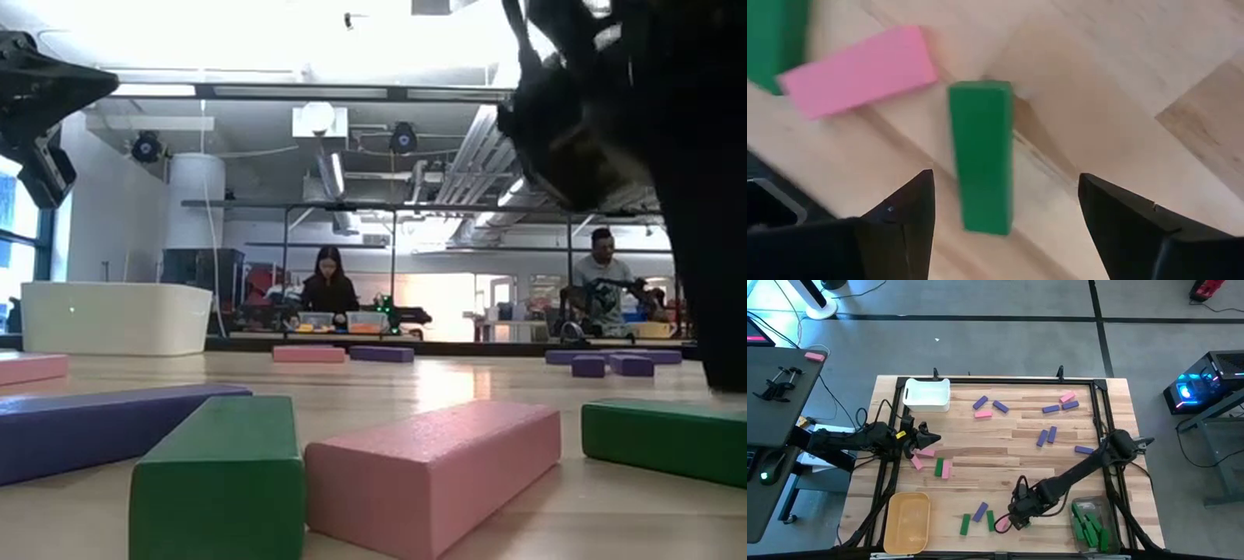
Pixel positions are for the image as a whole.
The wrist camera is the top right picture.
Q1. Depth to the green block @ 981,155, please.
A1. ~112 millimetres

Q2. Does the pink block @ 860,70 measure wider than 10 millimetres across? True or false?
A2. true

